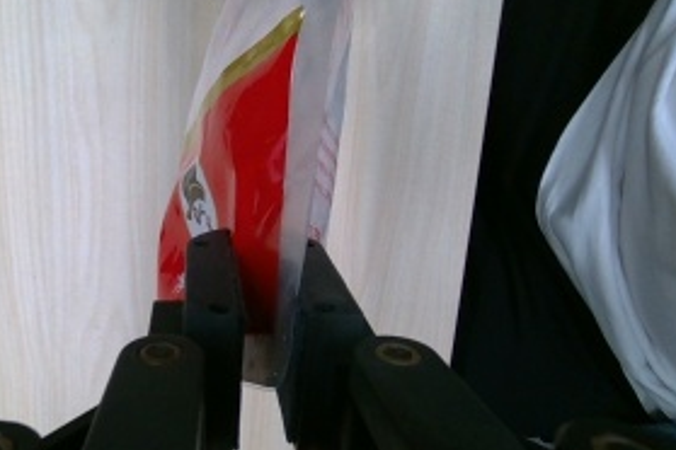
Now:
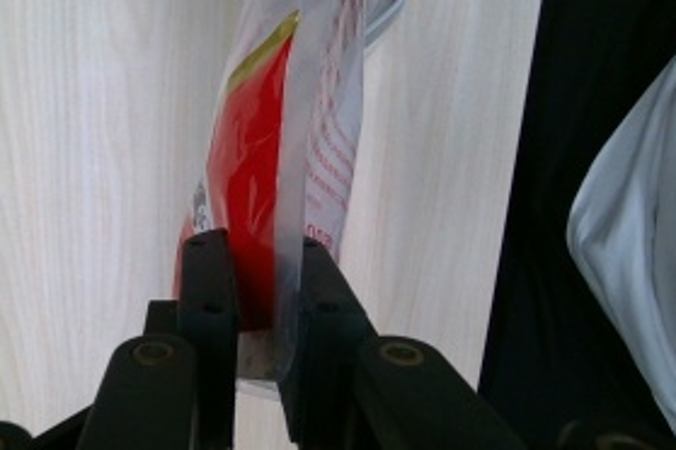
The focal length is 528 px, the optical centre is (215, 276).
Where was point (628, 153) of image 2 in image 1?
[596, 126]
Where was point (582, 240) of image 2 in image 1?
[551, 214]
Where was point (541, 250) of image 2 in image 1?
[513, 226]
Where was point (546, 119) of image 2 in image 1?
[516, 94]
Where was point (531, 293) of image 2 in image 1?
[504, 269]
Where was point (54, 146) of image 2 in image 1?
[21, 121]
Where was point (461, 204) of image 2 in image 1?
[431, 176]
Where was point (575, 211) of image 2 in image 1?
[544, 185]
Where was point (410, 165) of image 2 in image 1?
[380, 137]
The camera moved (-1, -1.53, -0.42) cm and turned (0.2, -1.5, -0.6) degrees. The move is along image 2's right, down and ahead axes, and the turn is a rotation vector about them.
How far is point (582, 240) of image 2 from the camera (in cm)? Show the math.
Same point in image 1: (551, 214)
Lens distortion: small
Without the rotation = (551, 214) rotated by (-0.2, 1.5, 0.6) degrees = (571, 218)
Parallax in y = 218 - 240 = -22 px
Pixels from centre = 218 - 276 = -58 px
Depth = (focal length * move down - pixels from centre * move ahead) / parallax = (528 * (-1.53) - (-58) * (-0.42)) / (-22) = (-807.84 - 24.36) / (-22) = -832.2 / (-22) = 37.8 cm
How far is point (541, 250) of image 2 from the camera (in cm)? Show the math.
Same point in image 1: (513, 226)
Lens distortion: small
Without the rotation = (513, 226) rotated by (-0.2, 1.5, 0.6) degrees = (532, 230)
Parallax in y = 230 - 250 = -20 px
Pixels from centre = 230 - 276 = -46 px
Depth = (focal length * move down - pixels from centre * move ahead) / parallax = (528 * (-1.53) - (-46) * (-0.42)) / (-20) = (-807.84 - 19.32) / (-20) = -827.16 / (-20) = 41.4 cm
